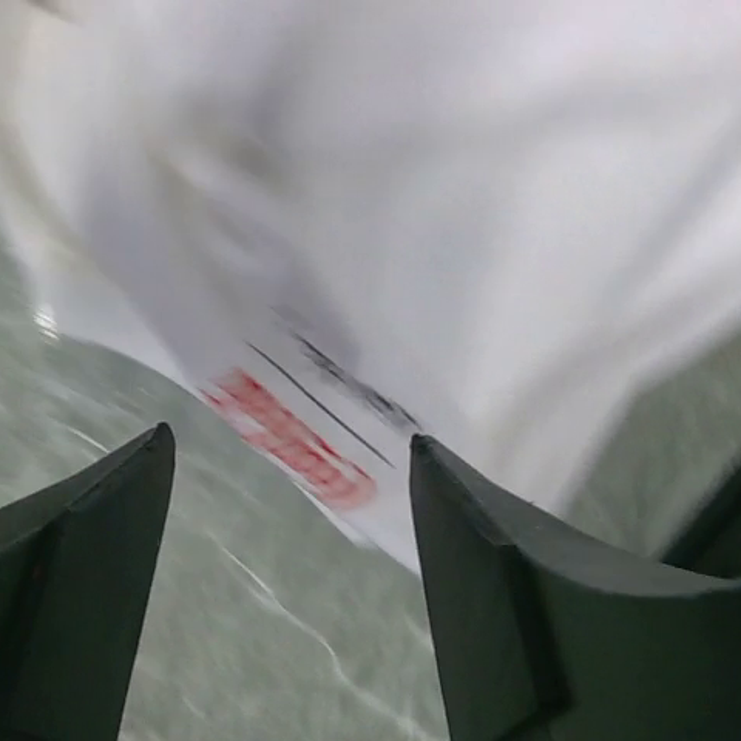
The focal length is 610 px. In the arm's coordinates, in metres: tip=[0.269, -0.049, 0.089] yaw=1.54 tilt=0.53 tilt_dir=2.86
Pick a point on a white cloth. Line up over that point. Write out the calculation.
White cloth: at (372, 223)
Going straight down, the gripper lands at: (269, 341)
Gap right in the image: about 0.039 m
Gap up in the image: about 0.042 m
Image right, in the arm's axes = (cos(yaw), sin(yaw)) = (cos(1.54), sin(1.54)) = (0.031, 1.000)
Image up, in the arm's axes = (-sin(yaw), cos(yaw)) = (-1.000, 0.031)
Move = gap right * image right + gap up * image up = 0.039 * (0.031, 1.000) + 0.042 * (-1.000, 0.031) = (-0.041, 0.040) m
Target = tip + move = (0.269, -0.049) + (-0.041, 0.040) = (0.228, -0.009) m
Length of the move = sqrt((-0.041)^2 + 0.040^2) = 0.057 m
Lined up to begin with (within 0.02 m)? 0.057 >= 0.02, so no
